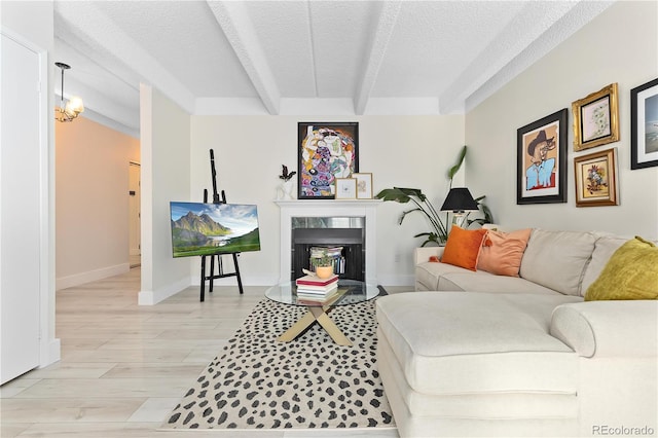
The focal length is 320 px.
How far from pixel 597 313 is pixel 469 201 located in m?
2.52

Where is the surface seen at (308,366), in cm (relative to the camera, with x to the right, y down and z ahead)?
(-13, 95, 210)

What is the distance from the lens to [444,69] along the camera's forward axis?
3646 mm

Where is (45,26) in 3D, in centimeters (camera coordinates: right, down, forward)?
(-192, -131, 220)

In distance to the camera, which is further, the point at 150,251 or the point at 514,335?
the point at 150,251

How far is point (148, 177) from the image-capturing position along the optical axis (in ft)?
12.0

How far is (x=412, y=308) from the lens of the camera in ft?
5.33

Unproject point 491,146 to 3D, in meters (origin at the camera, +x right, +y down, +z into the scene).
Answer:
(1.95, -0.87, 3.88)

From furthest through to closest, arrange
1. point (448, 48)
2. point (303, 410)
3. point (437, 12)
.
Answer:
point (448, 48)
point (437, 12)
point (303, 410)

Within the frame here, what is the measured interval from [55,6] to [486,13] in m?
3.28

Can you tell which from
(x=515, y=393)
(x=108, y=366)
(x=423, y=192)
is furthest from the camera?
(x=423, y=192)

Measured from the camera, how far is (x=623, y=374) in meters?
1.23

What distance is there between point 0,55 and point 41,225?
1019mm

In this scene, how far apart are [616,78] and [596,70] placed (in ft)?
0.67

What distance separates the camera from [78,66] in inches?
143

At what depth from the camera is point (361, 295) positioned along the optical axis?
8.17 feet

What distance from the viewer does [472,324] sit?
4.51ft

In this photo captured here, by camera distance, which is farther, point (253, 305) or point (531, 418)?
point (253, 305)

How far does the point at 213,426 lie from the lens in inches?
60.6

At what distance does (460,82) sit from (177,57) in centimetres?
316

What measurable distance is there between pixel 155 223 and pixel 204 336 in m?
1.71

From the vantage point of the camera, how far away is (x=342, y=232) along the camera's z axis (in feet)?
15.2

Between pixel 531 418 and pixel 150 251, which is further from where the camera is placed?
pixel 150 251
